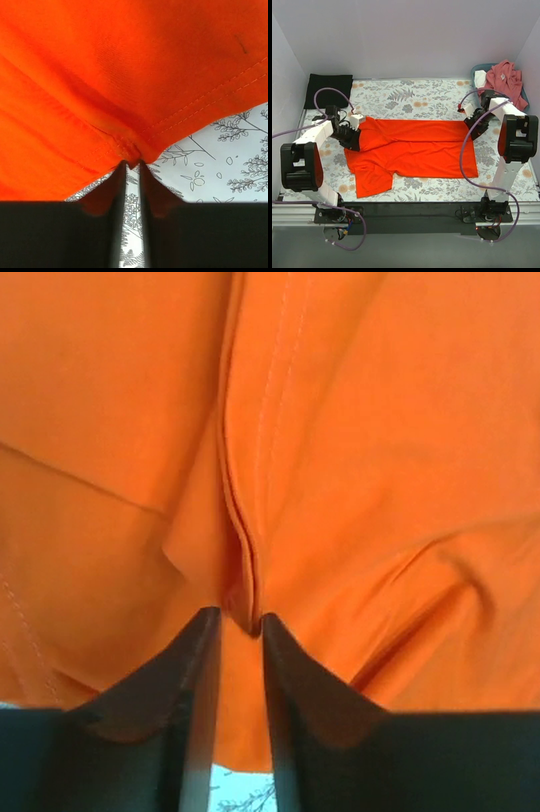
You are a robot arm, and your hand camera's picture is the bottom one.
> left or right of the jaws: the orange cloth at [360, 435]
right
> Determine the axial distance between the fingertips and the orange cloth at [360, 435]. In centimetres, please.
6.7
